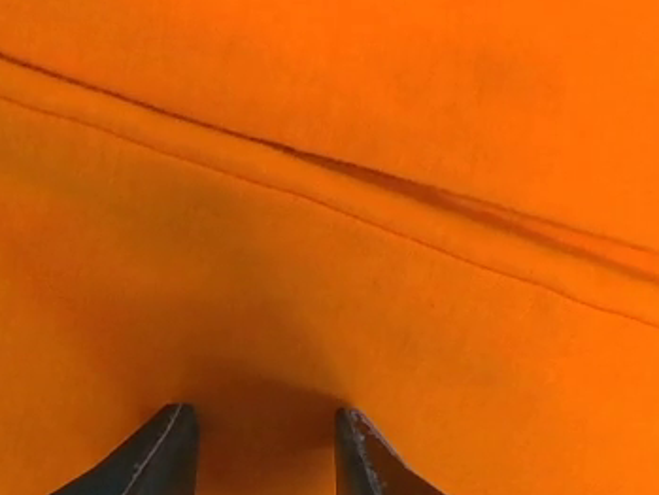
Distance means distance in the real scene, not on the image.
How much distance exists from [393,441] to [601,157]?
7.0 centimetres

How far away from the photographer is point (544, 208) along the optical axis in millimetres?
143

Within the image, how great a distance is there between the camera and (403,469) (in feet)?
0.354

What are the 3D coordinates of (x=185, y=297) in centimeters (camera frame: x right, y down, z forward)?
(-2.7, 1.0, 13.8)

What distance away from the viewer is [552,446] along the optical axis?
15.7cm

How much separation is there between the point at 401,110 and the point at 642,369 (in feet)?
0.256

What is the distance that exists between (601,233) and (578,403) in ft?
0.120

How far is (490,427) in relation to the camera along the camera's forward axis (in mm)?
154

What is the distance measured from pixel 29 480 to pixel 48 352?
0.028 metres

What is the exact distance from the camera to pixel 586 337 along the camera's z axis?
153mm

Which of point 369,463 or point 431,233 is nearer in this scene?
point 369,463

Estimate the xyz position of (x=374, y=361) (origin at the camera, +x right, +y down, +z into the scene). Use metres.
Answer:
(0.009, 0.023, 0.147)

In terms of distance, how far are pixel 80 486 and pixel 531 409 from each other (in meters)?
0.095

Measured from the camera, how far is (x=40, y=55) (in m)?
0.122

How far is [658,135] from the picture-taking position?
0.474 feet

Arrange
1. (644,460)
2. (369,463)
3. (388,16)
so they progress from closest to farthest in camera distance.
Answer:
(369,463)
(388,16)
(644,460)

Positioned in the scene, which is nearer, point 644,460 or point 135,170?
point 135,170

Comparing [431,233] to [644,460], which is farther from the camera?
[644,460]

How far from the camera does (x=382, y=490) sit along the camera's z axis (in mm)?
97

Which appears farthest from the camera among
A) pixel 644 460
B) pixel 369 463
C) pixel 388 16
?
pixel 644 460

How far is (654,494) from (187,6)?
0.142 meters

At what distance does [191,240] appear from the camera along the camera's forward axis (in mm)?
135

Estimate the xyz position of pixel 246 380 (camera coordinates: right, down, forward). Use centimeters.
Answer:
(-1.7, 2.6, 14.4)
